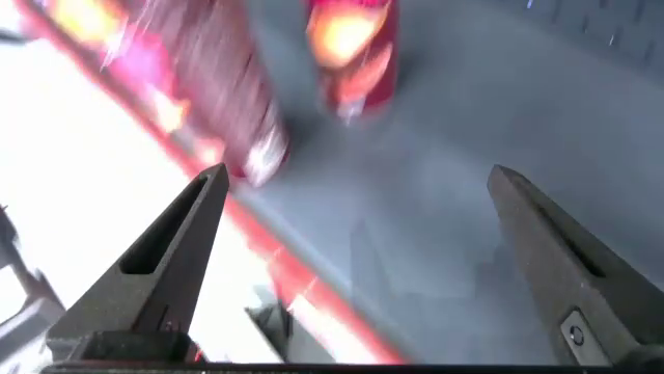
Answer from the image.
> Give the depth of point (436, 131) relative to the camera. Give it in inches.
10.0 in.
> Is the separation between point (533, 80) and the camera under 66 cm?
Yes.
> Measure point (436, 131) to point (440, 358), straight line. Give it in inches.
6.1 in.
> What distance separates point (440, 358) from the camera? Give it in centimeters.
19.5 cm.
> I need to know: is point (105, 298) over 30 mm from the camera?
Yes.
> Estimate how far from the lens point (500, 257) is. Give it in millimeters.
215 mm.
